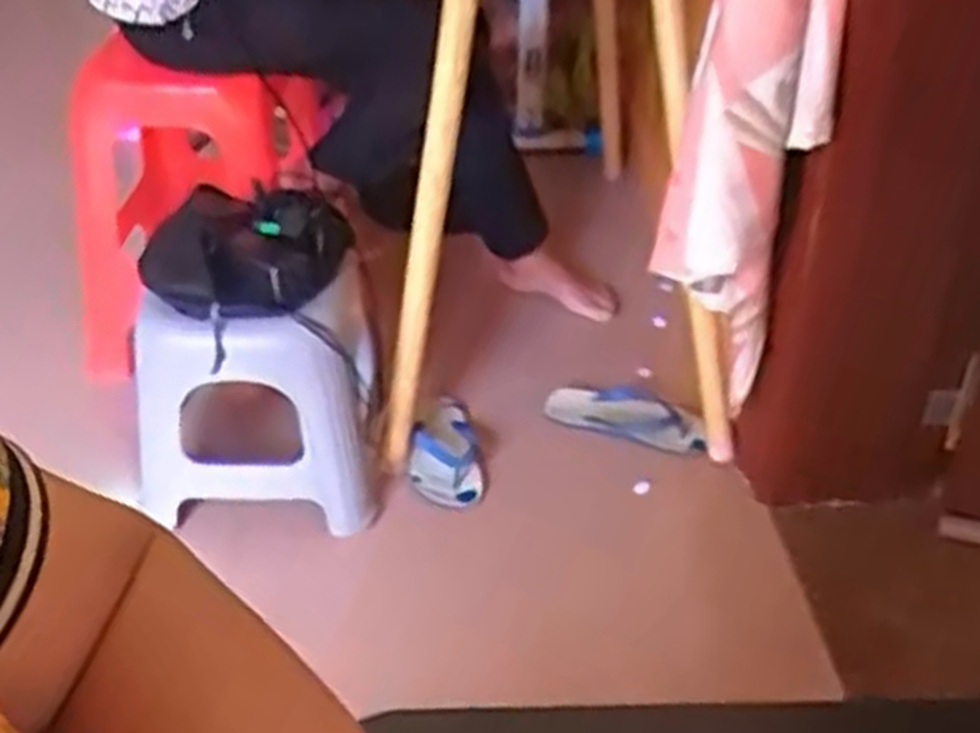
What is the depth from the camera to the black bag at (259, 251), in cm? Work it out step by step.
Opposite edges: (145, 247), (343, 261)
Physical size across the view: about 24.7 cm
Apparent size = sqrt((343 - 145)^2 + (261 - 247)^2) = 198 px
Focal length: about 1170 px
Depth = focal length * physical size / apparent size = 1170 * 24.7 / 198 = 146.0 cm
